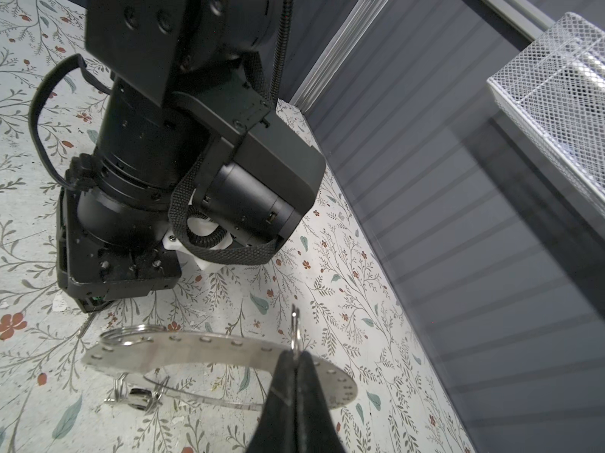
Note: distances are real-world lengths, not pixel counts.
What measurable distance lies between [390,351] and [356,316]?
90 mm

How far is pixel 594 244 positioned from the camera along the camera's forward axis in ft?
1.33

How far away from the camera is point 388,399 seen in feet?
1.35

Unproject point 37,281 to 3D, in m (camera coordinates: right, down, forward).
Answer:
(-0.236, 0.046, 0.221)

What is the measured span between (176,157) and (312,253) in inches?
14.09

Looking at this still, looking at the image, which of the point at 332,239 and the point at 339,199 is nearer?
the point at 332,239

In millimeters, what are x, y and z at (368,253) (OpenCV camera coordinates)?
(155, 59, 608)

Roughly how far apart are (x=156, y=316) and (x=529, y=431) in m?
0.63

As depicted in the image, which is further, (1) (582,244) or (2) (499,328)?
(2) (499,328)

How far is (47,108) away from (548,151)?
673 millimetres

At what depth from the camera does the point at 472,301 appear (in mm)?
520

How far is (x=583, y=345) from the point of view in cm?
41.4

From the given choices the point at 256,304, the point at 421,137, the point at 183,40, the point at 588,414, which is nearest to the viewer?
the point at 183,40

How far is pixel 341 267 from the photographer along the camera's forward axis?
51.4 centimetres

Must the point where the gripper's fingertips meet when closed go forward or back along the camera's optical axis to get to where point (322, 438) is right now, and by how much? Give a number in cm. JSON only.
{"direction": "back", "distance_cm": 3.6}

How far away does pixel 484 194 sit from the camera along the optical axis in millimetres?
506

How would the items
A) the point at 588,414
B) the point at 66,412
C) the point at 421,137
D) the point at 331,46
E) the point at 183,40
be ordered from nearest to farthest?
the point at 183,40 → the point at 66,412 → the point at 588,414 → the point at 421,137 → the point at 331,46

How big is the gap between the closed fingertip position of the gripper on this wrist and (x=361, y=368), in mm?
365

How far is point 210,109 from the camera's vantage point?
11.4 centimetres

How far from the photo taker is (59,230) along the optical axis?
0.17 metres

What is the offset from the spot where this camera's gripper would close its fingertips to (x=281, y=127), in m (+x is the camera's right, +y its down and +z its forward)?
(-0.009, -0.101, 0.048)

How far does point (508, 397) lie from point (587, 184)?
0.37 metres

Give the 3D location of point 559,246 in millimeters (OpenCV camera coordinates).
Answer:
(426, 31, 433)

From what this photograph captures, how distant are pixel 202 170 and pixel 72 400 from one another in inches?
8.49

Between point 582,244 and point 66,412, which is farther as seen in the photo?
point 582,244

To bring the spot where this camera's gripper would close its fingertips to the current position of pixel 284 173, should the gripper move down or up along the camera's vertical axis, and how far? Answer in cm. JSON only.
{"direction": "up", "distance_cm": 7.4}

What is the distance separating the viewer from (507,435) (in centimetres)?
47.9
